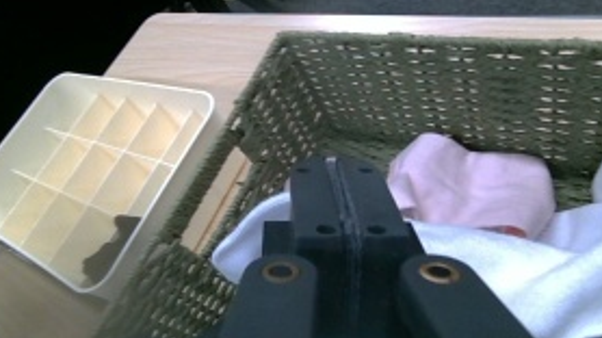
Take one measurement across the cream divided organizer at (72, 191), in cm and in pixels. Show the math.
Physical size ≈ 20.4 cm
Opposite edges: (31, 256), (147, 83)
Apparent size = √((147 - 31)² + (256 - 83)²) = 208 px
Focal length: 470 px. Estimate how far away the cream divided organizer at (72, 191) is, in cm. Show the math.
Distance from the camera = focal length · physical size / apparent size = 470 · 20.4 / 208 = 46.1 cm
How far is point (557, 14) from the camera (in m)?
1.19
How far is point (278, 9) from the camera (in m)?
1.57
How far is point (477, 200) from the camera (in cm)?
31.0
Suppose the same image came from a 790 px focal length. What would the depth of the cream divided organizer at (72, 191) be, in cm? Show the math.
Distance from the camera = focal length · physical size / apparent size = 790 · 20.4 / 208 = 77.5 cm
